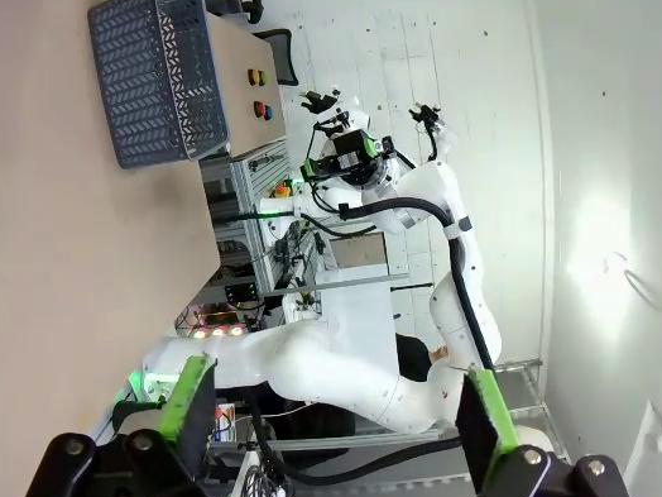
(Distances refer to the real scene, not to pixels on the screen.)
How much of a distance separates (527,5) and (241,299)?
334.0 cm

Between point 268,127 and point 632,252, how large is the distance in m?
2.52

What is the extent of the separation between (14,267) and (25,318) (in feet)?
0.20

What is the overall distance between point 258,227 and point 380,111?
2009 millimetres

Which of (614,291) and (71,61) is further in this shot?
(614,291)

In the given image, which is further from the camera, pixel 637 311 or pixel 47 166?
pixel 637 311

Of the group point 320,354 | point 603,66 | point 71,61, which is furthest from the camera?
point 603,66

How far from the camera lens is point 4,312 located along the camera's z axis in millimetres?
405

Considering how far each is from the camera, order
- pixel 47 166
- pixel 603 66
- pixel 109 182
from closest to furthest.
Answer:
1. pixel 47 166
2. pixel 109 182
3. pixel 603 66

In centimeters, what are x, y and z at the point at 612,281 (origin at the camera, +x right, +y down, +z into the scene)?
(210.0, 23.4, 297.1)

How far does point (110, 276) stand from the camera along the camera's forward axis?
2.051 ft

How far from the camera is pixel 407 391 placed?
0.86m

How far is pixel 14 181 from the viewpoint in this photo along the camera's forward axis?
1.452ft

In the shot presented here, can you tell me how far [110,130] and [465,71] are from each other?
347.0cm

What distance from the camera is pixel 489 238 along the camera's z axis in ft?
13.14

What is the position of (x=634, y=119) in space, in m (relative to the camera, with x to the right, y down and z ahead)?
(1.947, -0.830, 2.400)

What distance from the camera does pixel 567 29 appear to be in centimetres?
293.1

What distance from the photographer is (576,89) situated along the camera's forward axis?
3.04 metres

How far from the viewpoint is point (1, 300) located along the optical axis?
40.3cm

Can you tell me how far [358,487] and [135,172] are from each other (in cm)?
347.3

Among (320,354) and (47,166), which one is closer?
(47,166)

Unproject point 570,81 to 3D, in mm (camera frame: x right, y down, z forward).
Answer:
(1891, -1317, 3110)

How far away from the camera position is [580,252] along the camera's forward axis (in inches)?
135.05
